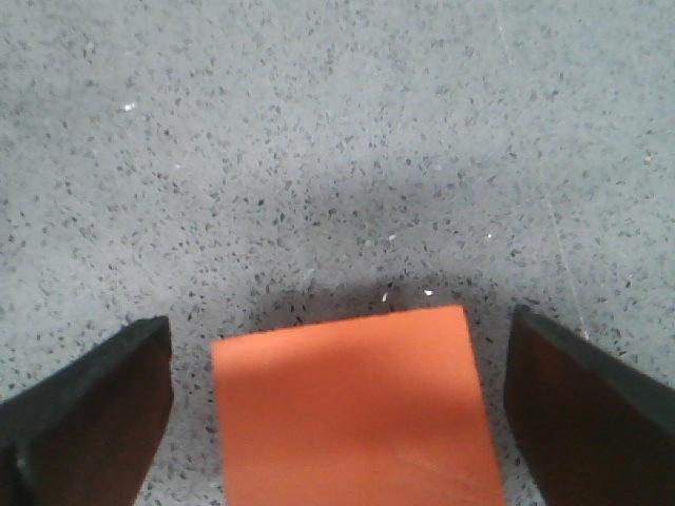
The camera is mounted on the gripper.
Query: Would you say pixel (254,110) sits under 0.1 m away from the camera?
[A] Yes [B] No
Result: [B]
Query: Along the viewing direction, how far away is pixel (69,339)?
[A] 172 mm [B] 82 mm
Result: [A]
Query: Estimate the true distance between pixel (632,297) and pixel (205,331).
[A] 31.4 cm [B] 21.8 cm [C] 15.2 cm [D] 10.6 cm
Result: [C]
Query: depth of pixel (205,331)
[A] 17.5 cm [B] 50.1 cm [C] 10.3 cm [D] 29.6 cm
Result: [A]
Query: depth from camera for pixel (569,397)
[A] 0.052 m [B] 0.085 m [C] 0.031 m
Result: [B]
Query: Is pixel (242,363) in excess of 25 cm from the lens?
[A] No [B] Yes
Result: [A]
